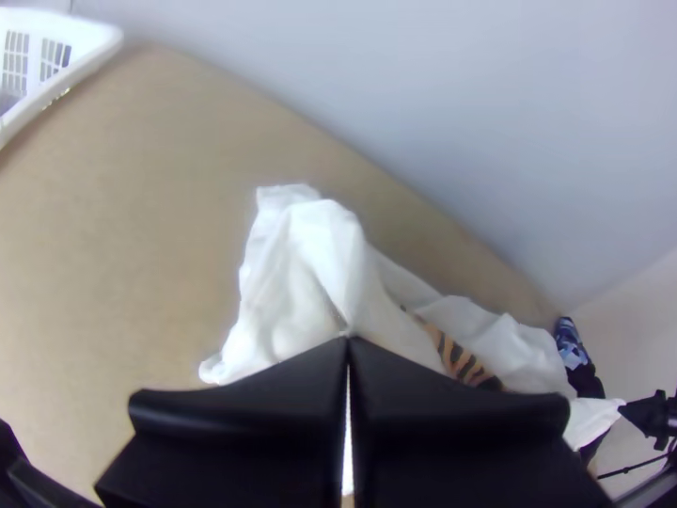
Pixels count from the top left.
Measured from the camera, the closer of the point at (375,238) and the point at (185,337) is the point at (185,337).
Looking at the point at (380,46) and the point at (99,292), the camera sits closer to the point at (99,292).
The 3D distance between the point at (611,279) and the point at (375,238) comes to 1.06 m.
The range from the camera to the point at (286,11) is 0.44 m.
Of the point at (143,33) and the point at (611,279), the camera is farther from the point at (611,279).
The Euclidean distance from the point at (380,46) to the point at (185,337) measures 0.53 m.
